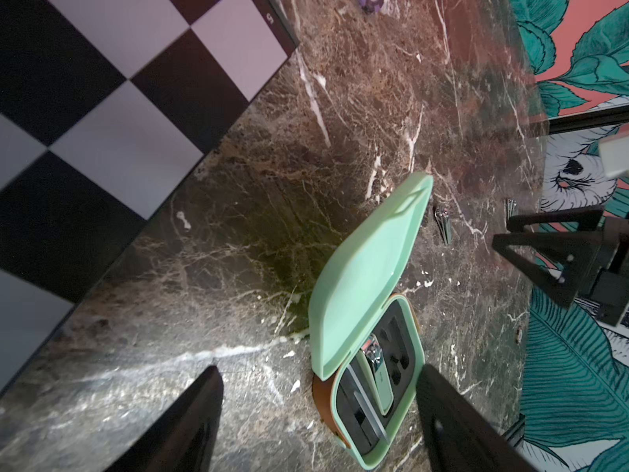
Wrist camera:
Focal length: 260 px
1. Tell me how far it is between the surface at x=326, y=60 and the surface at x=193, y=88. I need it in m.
0.114 metres.
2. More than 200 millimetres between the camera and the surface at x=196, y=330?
No.
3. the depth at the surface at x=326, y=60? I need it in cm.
18.1 centimetres.
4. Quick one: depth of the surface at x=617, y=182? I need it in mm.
628 millimetres.
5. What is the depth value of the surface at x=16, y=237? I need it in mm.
75 millimetres.
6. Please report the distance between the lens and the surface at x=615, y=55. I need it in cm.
51.5 centimetres.
